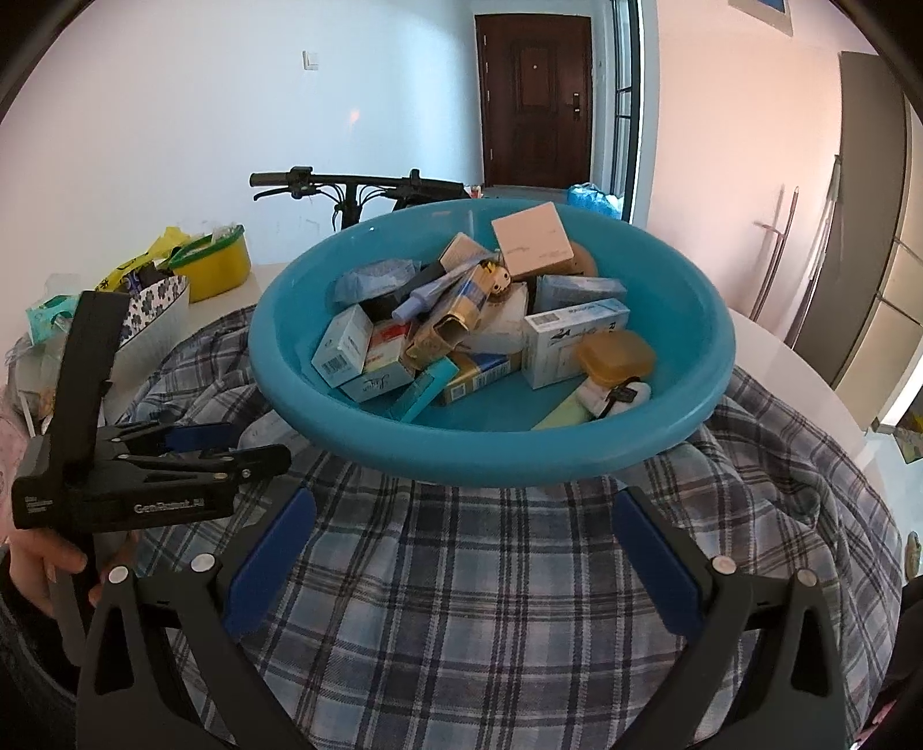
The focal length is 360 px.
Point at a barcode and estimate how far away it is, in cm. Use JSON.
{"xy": [485, 378], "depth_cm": 27.5}
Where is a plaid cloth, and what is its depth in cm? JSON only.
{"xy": [440, 618], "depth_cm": 16.0}
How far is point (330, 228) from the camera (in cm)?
127.1
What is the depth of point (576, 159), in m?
3.114
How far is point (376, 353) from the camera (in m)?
0.259
